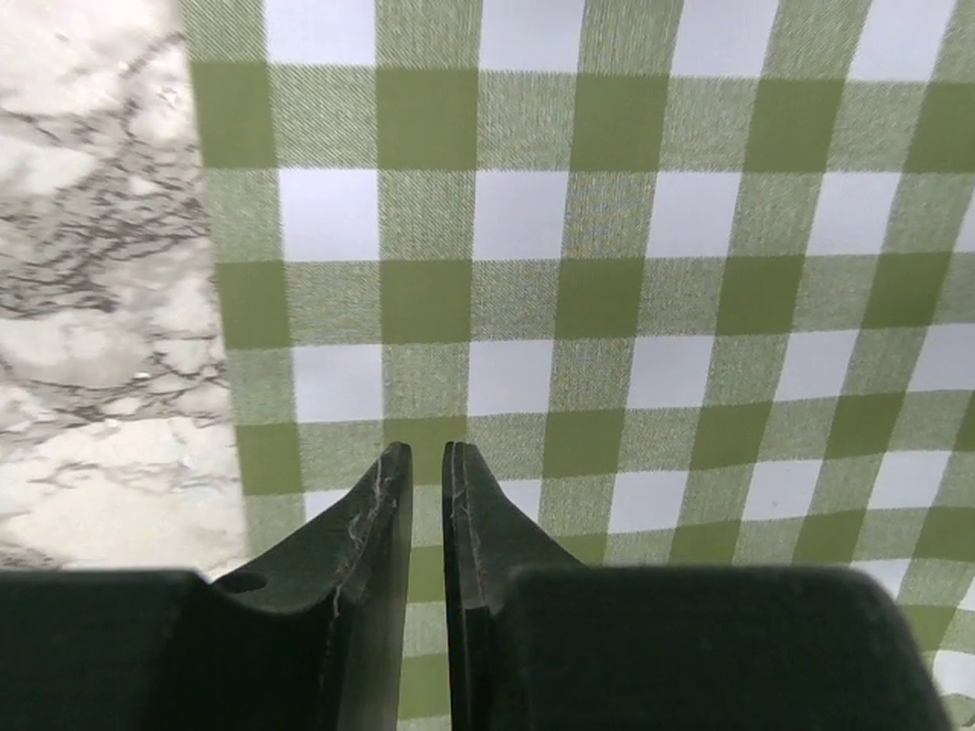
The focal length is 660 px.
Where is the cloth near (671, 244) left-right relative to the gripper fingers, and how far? Right 6.7 cm.
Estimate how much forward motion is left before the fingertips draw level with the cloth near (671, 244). 6.8 cm.
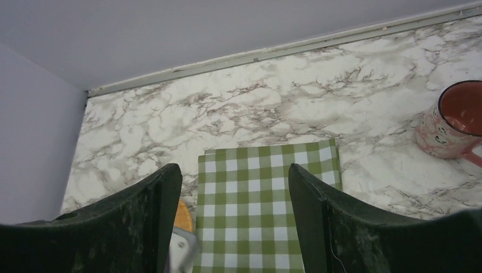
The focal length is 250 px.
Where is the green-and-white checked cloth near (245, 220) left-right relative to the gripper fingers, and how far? Right 1.1 cm.
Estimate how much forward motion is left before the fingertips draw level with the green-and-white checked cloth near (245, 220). 11.1 cm.
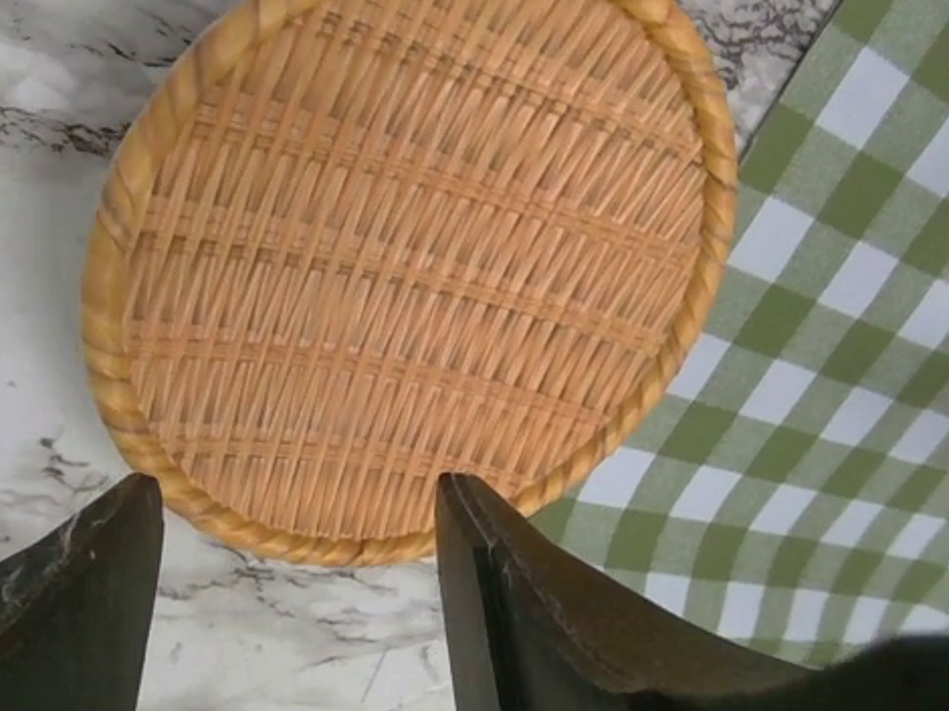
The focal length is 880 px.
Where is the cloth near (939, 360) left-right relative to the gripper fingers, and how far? Right 24.4 cm.
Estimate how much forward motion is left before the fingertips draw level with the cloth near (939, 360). 14.4 cm.
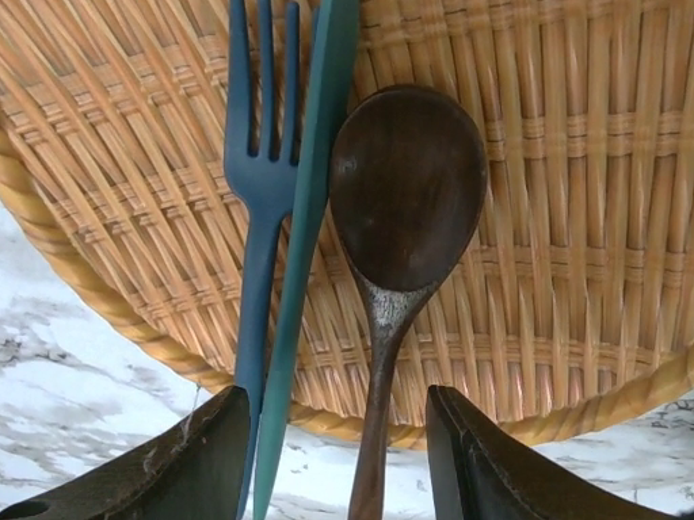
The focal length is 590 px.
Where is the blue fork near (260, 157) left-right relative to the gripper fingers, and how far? Left 1.5 cm.
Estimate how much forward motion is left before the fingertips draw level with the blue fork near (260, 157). 2.3 cm.
